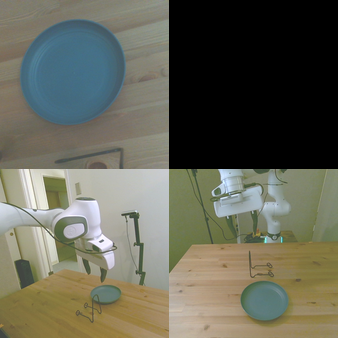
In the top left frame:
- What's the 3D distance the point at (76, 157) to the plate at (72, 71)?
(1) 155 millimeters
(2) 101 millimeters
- 1
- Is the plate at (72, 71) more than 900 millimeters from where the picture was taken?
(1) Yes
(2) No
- 2
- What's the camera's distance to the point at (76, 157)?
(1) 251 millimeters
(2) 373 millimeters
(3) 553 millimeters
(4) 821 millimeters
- 2
